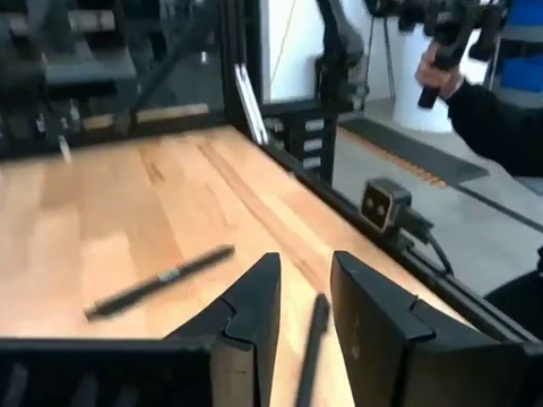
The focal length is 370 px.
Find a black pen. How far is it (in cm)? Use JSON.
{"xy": [120, 301], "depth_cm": 30.8}
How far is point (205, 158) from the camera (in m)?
0.589
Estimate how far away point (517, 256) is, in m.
1.726
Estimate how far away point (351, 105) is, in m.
0.835
